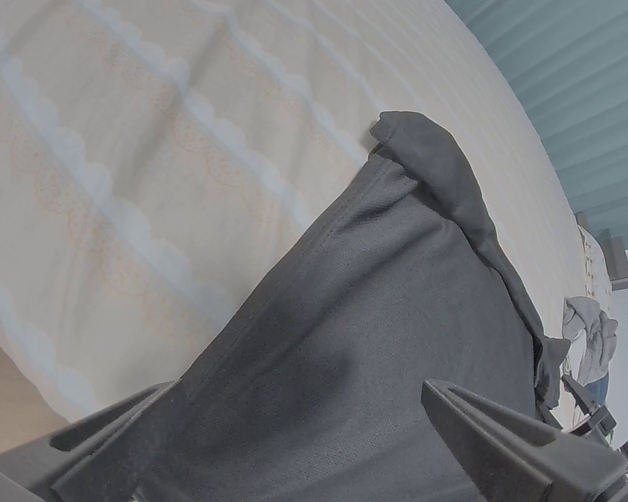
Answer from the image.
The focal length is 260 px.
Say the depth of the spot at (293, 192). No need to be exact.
That's 0.16 meters.

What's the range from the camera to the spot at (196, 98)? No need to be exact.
0.14 meters, roughly.

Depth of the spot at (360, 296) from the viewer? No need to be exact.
Maybe 0.16 meters.

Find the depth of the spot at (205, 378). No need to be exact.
0.11 meters, roughly.

